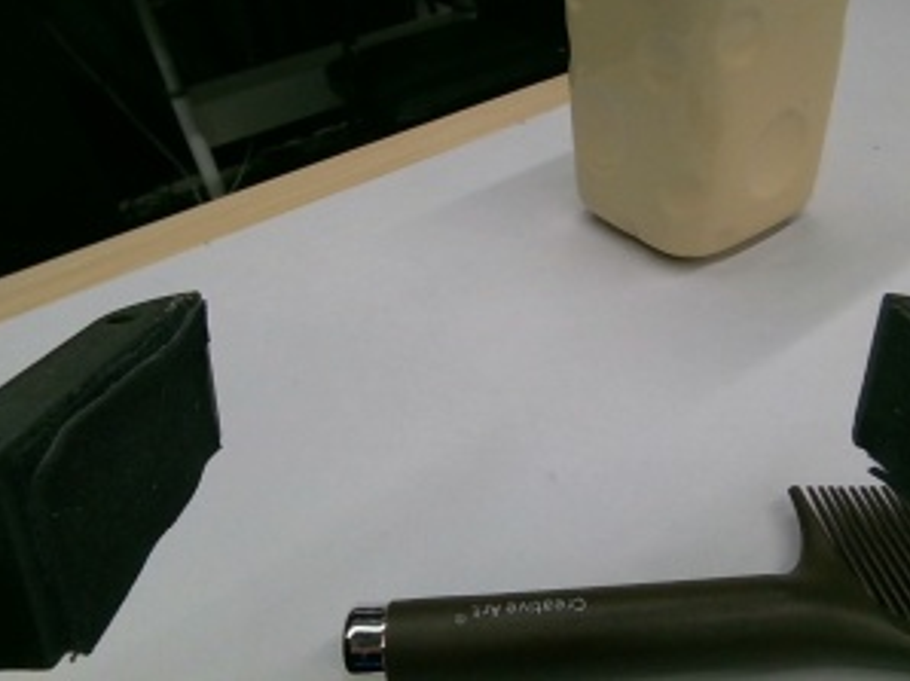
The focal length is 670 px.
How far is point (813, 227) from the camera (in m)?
0.279
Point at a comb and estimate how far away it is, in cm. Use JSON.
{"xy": [880, 603], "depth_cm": 14.4}
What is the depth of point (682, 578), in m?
0.165
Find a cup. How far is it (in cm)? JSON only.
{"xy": [706, 25], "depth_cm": 20.8}
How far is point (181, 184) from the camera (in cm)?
173.9
